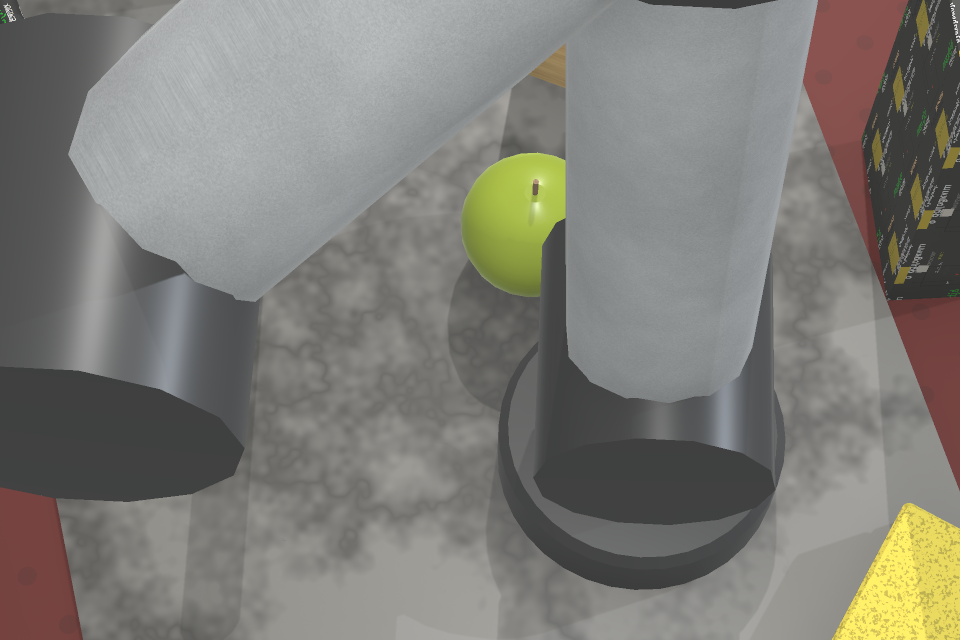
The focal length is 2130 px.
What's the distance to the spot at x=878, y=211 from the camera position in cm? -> 97.7
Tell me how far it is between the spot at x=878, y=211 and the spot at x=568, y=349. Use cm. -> 23.4
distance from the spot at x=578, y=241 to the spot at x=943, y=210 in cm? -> 24.3
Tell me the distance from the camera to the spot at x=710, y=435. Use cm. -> 78.3
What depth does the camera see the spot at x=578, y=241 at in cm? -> 71.2
